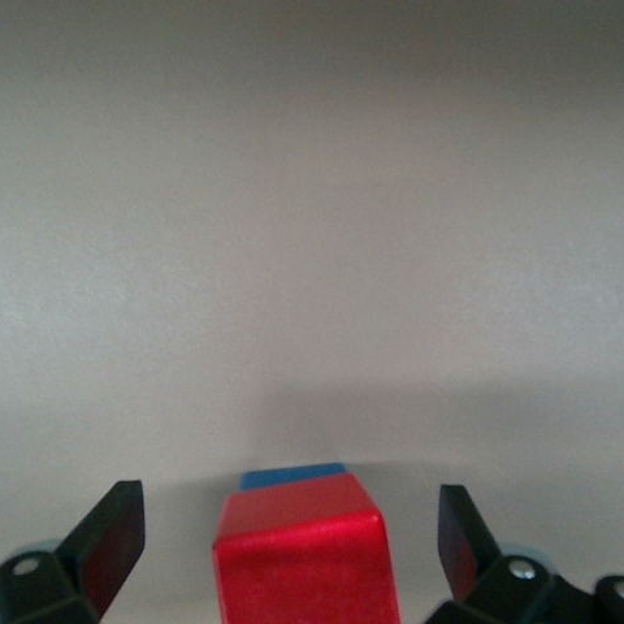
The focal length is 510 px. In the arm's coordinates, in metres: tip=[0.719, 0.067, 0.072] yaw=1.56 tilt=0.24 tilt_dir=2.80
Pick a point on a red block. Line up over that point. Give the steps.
Red block: pixel (304, 560)
Where the gripper would land: (296, 497)
Gap right in the picture ≈ 0.002 m
Gap up in the picture ≈ -0.014 m
Picture right, in the arm's axes = (cos(yaw), sin(yaw)) = (cos(1.56), sin(1.56)) = (0.011, 1.000)
Picture up, in the arm's axes = (-sin(yaw), cos(yaw)) = (-1.000, 0.011)
Move = gap right × picture right + gap up × picture up = 0.002 × (0.011, 1.000) + (-0.014) × (-1.000, 0.011) = (0.014, 0.002) m
Goal = tip + move = (0.719, 0.067) + (0.014, 0.002) = (0.733, 0.069) m
Length of the move = √(0.014² + 0.002²) = 0.014 m
Lined up before the move (within 0.02 m)? 0.014 < 0.02, so yes
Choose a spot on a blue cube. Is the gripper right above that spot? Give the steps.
Blue cube: pixel (293, 476)
Where the gripper would land: (296, 497)
Gap right in the picture ≈ 0.000 m
Gap up in the picture ≈ -0.006 m, after correcting for the viewing angle (in raw pixels, the point is above the landing spot)
Picture right, in the arm's axes = (cos(yaw), sin(yaw)) = (cos(1.56), sin(1.56)) = (0.011, 1.000)
Picture up, in the arm's axes = (-sin(yaw), cos(yaw)) = (-1.000, 0.011)
Move = gap right × picture right + gap up × picture up = 0.000 × (0.011, 1.000) + (-0.006) × (-1.000, 0.011) = (0.006, 0.000) m
Goal = tip + move = (0.719, 0.067) + (0.006, 0.000) = (0.725, 0.067) m
Length of the move = √(0.006² + 0.000²) = 0.006 m
Lined up (within 0.02 m)? 0.006 < 0.02, so yes
